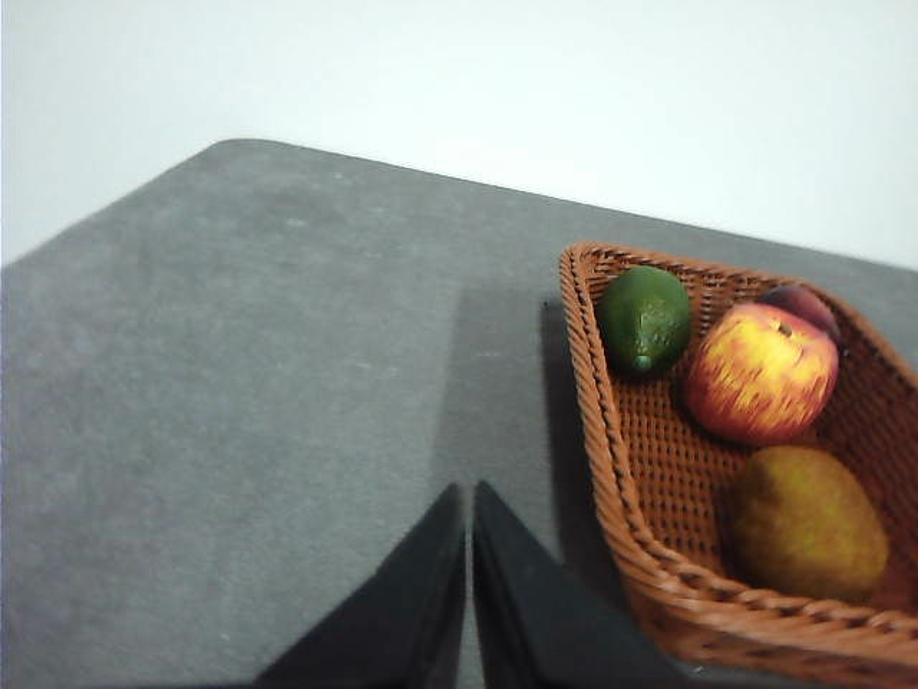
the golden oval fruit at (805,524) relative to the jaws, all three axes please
12.7 cm to the right, then 8.0 cm down, then 10.5 cm forward
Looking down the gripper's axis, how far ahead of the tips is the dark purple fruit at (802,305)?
26.9 cm
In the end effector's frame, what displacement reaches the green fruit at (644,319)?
9.8 cm to the right, then 4.5 cm down, then 24.7 cm forward
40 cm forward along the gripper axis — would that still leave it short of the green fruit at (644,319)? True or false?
false
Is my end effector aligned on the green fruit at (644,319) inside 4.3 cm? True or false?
false
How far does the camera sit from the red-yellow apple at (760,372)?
32.1 cm
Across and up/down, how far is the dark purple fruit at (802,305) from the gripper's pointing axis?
19.7 cm to the right, then 4.3 cm down
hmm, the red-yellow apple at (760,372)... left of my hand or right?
right
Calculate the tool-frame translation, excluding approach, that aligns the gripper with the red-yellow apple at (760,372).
14.2 cm to the right, then 5.4 cm down
